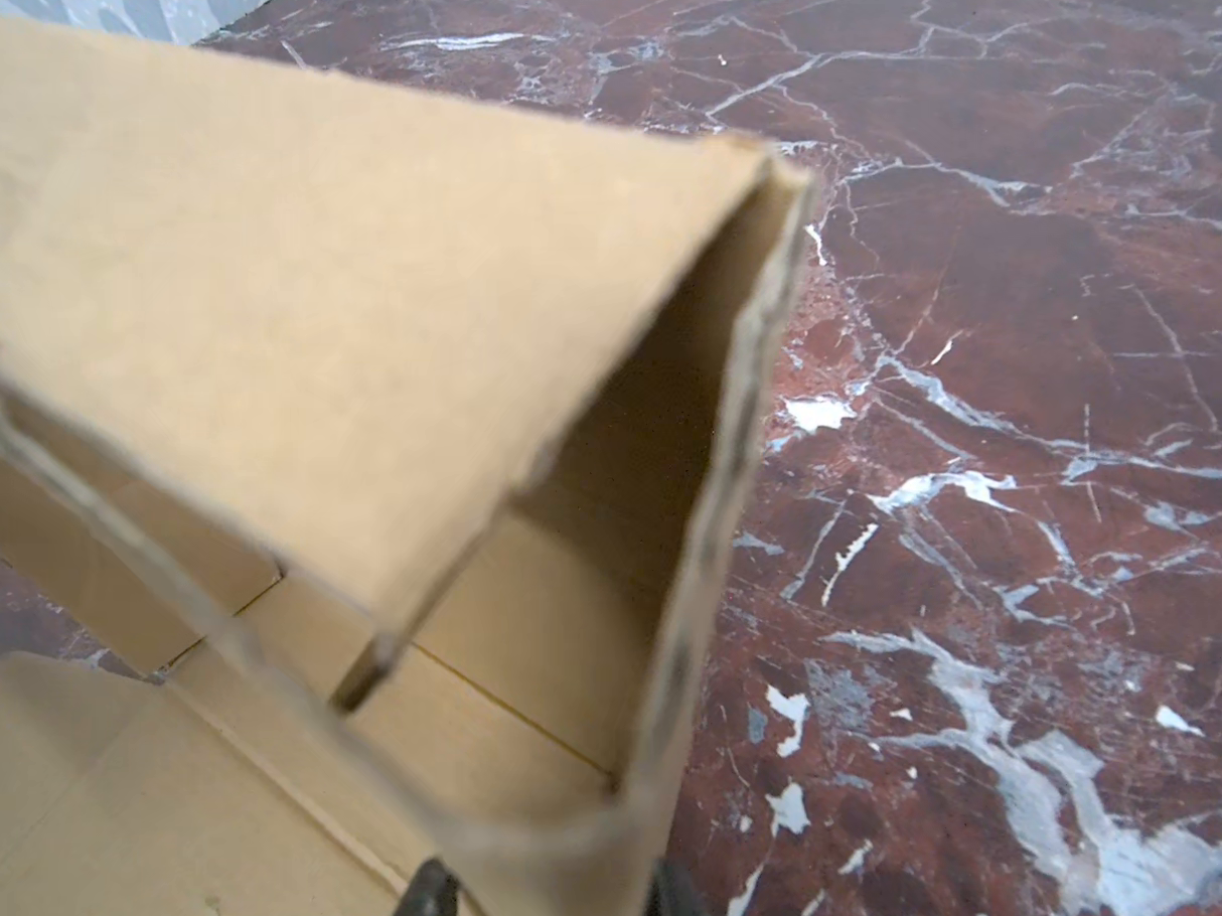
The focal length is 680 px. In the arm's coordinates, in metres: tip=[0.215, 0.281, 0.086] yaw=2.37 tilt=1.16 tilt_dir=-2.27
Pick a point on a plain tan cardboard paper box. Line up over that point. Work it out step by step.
Plain tan cardboard paper box: pixel (338, 393)
Spot straight below the gripper: (530, 890)
Error right in the image ≈ -0.002 m
Error up in the image ≈ 0.018 m
Image right, in the arm's axes = (cos(yaw), sin(yaw)) = (cos(2.37), sin(2.37)) = (-0.717, 0.697)
Image up, in the arm's axes = (-sin(yaw), cos(yaw)) = (-0.697, -0.717)
Move = error right * image right + error up * image up = -0.002 * (-0.717, 0.697) + 0.018 * (-0.697, -0.717) = (-0.011, -0.014) m
New position = tip + move = (0.215, 0.281) + (-0.011, -0.014) = (0.204, 0.267) m
Distance to move = sqrt((-0.011)^2 + (-0.014)^2) = 0.018 m
Lined up already (within 0.02 m)? 0.018 < 0.02, so yes
